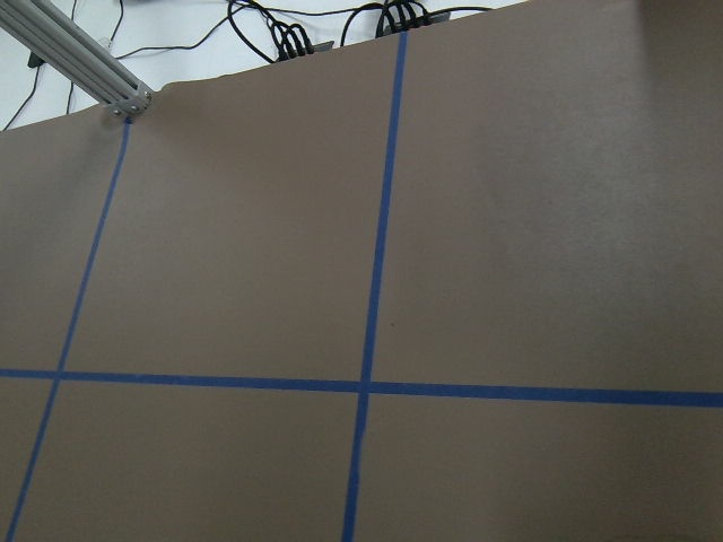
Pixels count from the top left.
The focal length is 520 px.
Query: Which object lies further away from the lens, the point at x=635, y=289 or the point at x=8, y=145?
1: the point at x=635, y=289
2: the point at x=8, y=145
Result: 2
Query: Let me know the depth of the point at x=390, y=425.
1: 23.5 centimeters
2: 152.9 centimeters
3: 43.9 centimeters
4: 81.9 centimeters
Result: 3
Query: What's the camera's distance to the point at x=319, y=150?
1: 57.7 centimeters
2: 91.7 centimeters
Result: 1
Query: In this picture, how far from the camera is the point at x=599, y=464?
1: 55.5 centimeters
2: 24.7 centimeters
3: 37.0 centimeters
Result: 3
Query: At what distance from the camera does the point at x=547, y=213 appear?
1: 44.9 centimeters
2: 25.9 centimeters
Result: 1
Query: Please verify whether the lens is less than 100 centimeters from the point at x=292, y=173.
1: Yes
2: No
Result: 1
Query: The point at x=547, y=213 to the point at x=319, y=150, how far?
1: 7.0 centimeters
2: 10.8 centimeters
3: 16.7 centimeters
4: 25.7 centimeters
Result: 4
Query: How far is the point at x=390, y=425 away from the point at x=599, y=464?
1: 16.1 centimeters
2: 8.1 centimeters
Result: 1
